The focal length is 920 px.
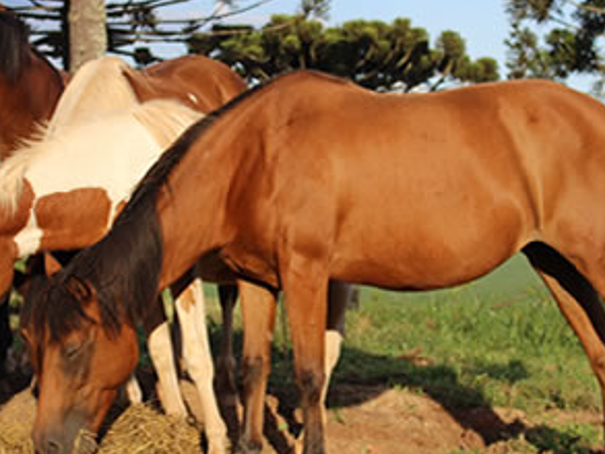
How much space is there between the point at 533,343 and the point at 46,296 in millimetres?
6356

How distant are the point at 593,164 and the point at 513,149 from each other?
40 centimetres

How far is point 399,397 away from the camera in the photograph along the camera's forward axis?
21.6 feet

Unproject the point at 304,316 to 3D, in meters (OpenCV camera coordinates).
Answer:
(0.01, 0.42, 4.28)

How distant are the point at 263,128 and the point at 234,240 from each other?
563mm

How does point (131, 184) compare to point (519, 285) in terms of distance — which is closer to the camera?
point (131, 184)

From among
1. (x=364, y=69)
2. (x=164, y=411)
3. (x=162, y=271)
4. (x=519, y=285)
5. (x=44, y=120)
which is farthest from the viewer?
(x=364, y=69)

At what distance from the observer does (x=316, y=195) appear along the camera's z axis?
4.30 m

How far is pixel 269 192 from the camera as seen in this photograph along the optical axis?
170 inches

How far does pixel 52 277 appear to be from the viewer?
159 inches

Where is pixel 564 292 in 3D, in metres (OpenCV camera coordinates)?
(1.41, 0.35, 5.05)

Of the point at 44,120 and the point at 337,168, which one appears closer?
the point at 337,168

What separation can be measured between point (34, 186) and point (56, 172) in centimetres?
15

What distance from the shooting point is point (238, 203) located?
4382 millimetres

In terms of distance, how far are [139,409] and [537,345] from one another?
5.20 metres

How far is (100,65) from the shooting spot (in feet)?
20.0

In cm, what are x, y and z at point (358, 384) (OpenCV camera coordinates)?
(43, 122, 710)

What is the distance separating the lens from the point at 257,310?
4.65 meters

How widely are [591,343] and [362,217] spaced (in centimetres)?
155

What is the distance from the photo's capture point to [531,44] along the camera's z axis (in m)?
14.3

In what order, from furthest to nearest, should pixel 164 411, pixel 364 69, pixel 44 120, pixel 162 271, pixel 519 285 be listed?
pixel 364 69 → pixel 519 285 → pixel 44 120 → pixel 164 411 → pixel 162 271

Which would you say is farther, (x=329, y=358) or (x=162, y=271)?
(x=329, y=358)

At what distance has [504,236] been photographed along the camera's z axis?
179 inches
